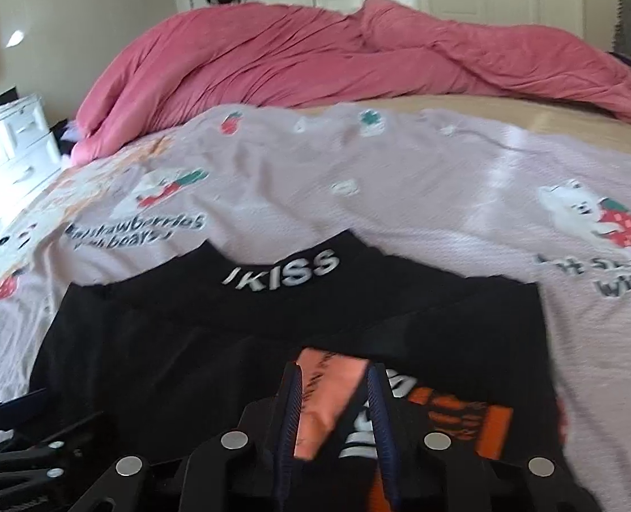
* **sensor-to-lilac strawberry-print bedspread at (621, 370) distance:** 0.154 m
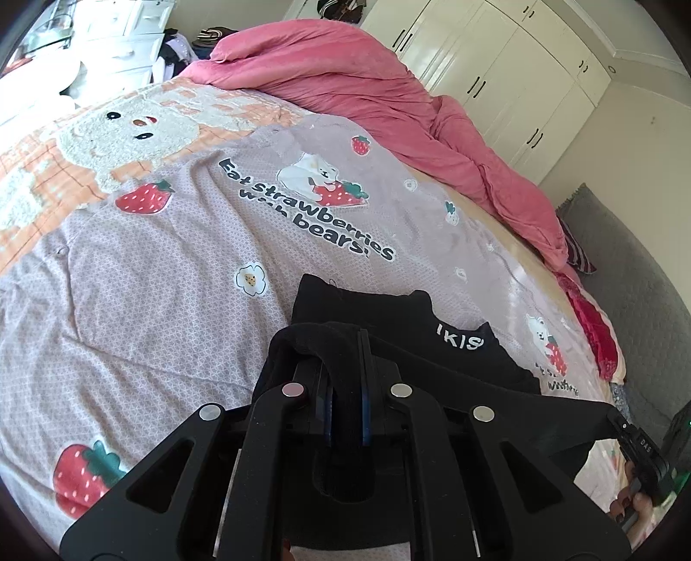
* **sensor-to-strawberry-print bedspread at (173, 268) distance:** 0.192 m
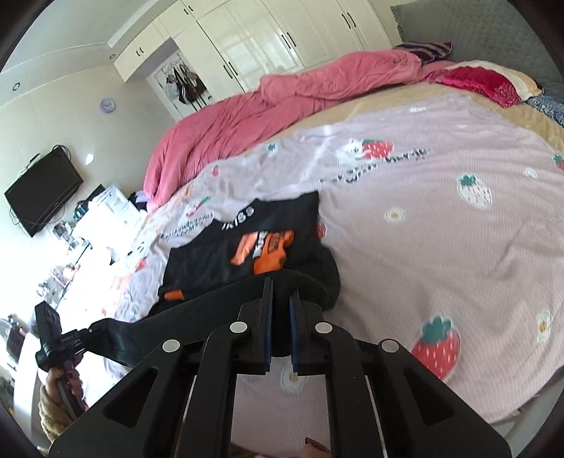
* **sensor-to-pink duvet at (282, 102) distance:** 1.025 m
